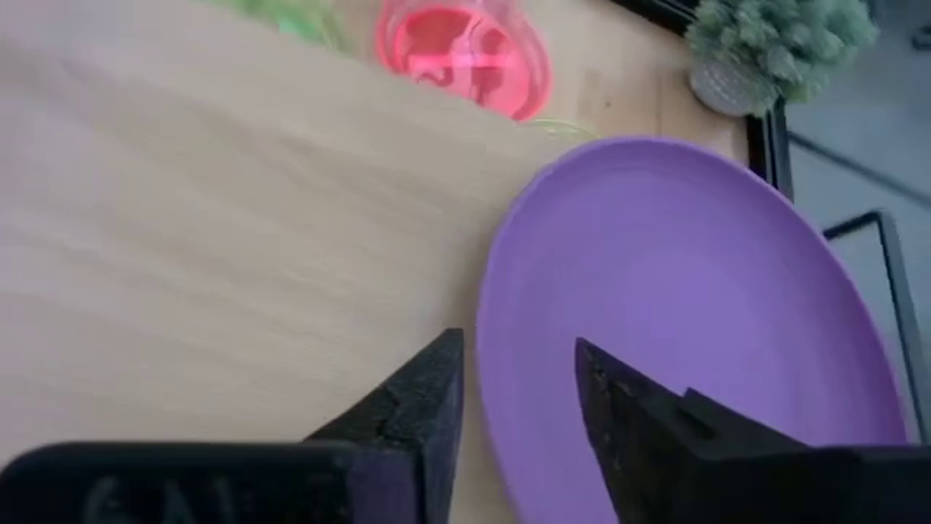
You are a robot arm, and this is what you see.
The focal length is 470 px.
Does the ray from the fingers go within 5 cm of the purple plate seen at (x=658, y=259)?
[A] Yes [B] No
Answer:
[B] No
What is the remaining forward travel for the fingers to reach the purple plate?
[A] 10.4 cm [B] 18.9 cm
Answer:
[A] 10.4 cm
